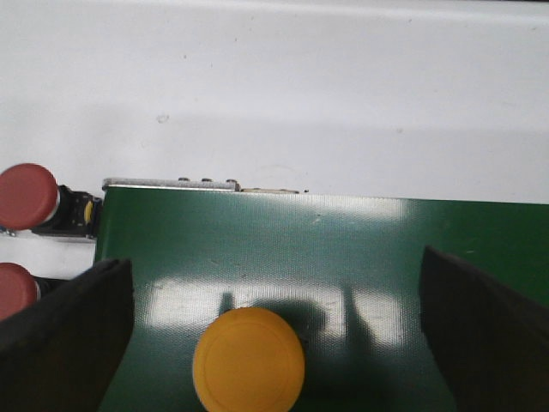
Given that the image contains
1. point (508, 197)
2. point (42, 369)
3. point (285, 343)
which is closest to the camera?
point (42, 369)

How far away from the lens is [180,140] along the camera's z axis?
1.033ft

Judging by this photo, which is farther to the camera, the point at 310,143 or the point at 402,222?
the point at 310,143

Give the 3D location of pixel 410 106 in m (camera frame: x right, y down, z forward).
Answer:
(0.101, -0.060, 0.316)

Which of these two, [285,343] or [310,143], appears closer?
[285,343]

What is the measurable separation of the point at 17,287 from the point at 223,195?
11.4 cm

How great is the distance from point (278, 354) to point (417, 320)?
0.323ft

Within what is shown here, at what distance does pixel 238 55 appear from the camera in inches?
13.22

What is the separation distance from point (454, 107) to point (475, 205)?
117 millimetres

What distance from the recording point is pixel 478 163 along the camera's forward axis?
0.983ft

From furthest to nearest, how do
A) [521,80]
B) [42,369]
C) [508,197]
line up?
1. [521,80]
2. [508,197]
3. [42,369]

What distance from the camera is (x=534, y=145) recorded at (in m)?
0.30

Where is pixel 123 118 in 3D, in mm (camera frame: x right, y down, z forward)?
(-116, -53, 322)

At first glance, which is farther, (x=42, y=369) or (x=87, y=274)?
(x=87, y=274)

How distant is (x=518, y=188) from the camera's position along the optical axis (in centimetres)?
29.2

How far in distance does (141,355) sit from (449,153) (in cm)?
23.9

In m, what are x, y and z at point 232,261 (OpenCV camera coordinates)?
(-0.023, 0.039, 0.223)

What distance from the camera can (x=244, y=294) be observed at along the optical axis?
218 mm

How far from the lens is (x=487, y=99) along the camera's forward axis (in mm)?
315

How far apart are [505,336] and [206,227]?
0.564 ft

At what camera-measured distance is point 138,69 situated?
0.34 metres

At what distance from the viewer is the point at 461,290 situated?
0.09 metres

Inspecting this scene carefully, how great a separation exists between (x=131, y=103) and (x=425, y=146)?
0.731ft
